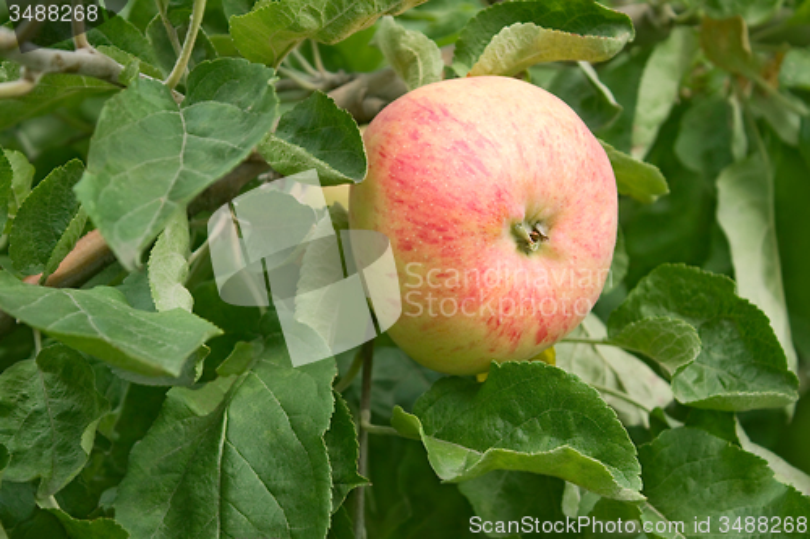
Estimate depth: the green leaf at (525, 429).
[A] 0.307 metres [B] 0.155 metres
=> [A]
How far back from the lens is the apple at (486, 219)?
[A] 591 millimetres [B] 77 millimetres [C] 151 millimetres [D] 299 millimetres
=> [D]
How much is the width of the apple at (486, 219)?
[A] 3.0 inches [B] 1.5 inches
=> [A]
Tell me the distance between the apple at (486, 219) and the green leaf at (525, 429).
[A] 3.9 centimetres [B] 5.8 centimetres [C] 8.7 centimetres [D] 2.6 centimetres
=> [B]
